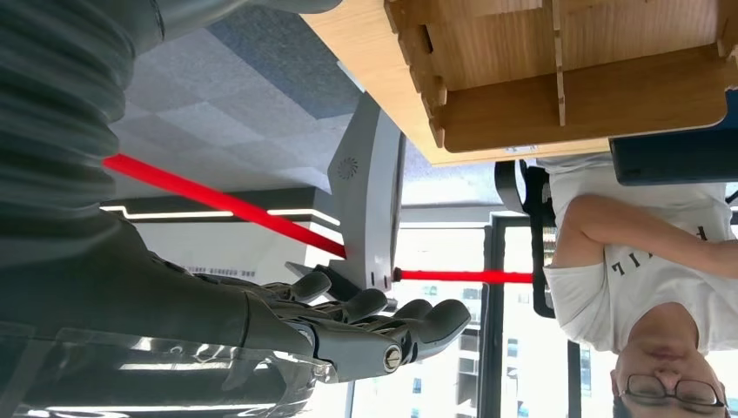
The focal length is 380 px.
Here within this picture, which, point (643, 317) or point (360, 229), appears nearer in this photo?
point (643, 317)

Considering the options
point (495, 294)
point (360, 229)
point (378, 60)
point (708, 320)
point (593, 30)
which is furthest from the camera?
point (495, 294)

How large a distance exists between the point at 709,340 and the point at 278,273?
94.29 inches

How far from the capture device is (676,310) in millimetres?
696

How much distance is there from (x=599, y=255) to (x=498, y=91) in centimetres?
61.7

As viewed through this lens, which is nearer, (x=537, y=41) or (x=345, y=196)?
(x=537, y=41)

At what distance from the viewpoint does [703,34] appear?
251 mm

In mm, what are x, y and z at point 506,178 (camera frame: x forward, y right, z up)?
(977, 363, 91)

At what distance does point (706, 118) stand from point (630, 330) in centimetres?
63.7

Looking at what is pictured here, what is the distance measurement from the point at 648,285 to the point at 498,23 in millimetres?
689

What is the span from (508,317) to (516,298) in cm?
17.0

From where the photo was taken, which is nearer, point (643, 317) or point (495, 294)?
point (643, 317)

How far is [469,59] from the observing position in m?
0.311

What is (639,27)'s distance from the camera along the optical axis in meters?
0.257

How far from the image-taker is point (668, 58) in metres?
0.265

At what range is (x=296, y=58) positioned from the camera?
1.608 meters

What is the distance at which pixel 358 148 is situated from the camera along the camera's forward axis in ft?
4.653

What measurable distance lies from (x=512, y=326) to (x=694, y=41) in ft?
10.078

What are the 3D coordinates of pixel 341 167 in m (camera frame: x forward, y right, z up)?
(1.439, -0.101, 0.177)

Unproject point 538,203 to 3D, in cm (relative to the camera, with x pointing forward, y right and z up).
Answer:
(114.3, 52.1, 3.2)

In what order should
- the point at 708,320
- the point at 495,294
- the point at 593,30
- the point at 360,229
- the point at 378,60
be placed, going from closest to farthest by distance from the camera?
the point at 593,30
the point at 378,60
the point at 708,320
the point at 360,229
the point at 495,294

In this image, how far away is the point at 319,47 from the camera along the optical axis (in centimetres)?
151.9

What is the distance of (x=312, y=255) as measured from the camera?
2782 millimetres
